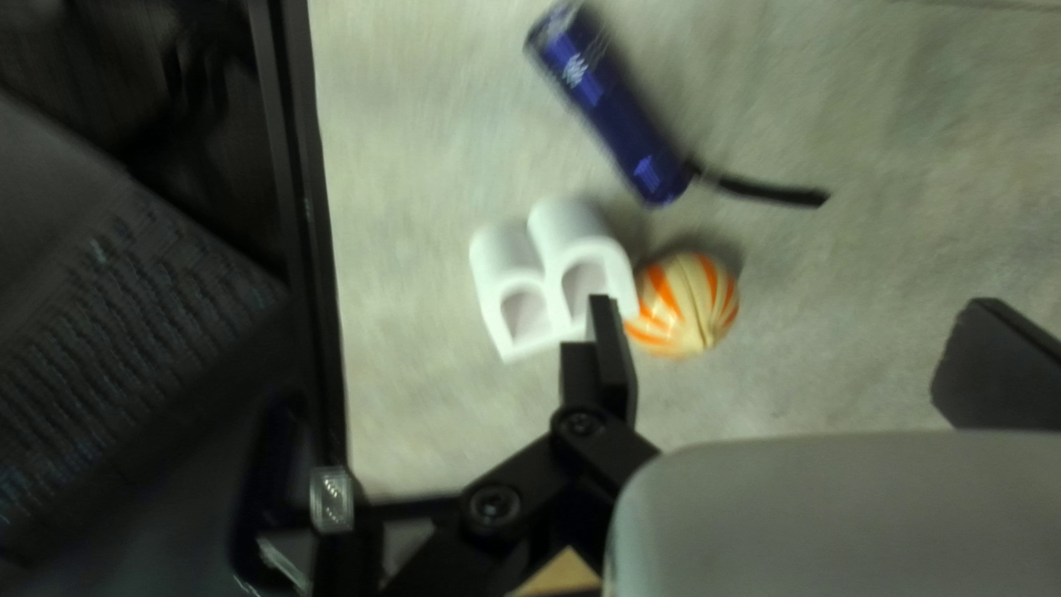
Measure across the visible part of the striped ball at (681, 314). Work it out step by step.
Actual span ≈ 5.0 cm
Edges: (672, 359), (694, 251)
Apparent span = sqrt((694 - 672)^2 + (359 - 251)^2) = 110 px
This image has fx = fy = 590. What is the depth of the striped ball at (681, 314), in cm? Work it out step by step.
Distance = focal length * actual span / apparent span = 590 * 5.0 / 110 = 26.8 cm
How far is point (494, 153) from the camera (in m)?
0.243
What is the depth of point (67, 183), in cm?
38.6
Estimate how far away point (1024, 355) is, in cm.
12.4
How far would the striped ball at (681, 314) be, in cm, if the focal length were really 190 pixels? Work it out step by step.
Distance = focal length * actual span / apparent span = 190 * 5.0 / 110 = 8.6 cm
